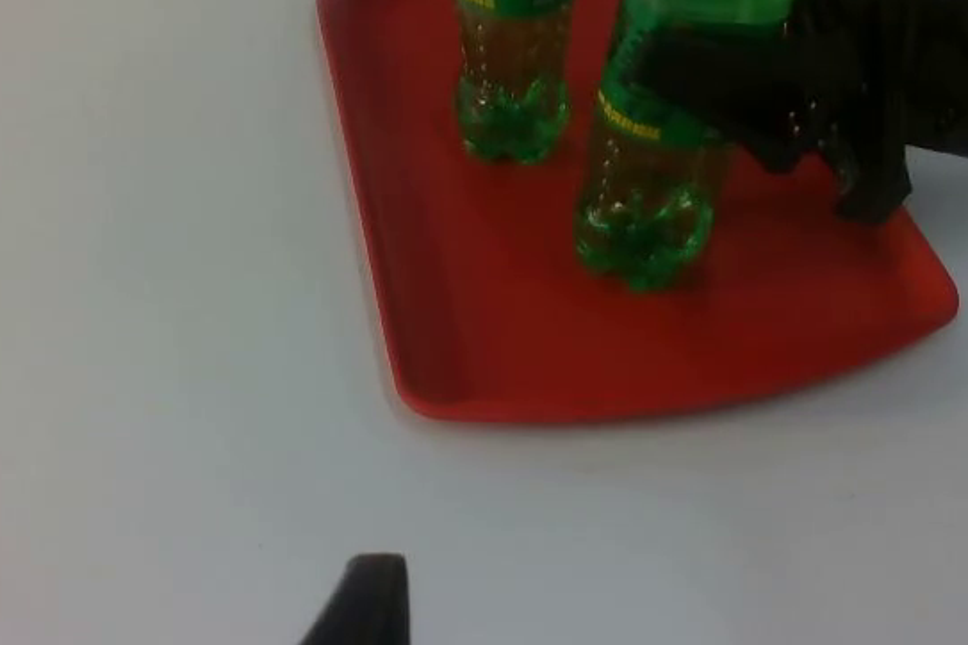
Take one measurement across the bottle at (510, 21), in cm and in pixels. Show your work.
True span ≈ 5.2 cm
Edges: (459, 21), (569, 21)
Apparent span = 569 - 459 = 110 px
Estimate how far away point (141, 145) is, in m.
0.60
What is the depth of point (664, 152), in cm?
44.3
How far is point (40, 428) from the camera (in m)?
0.48
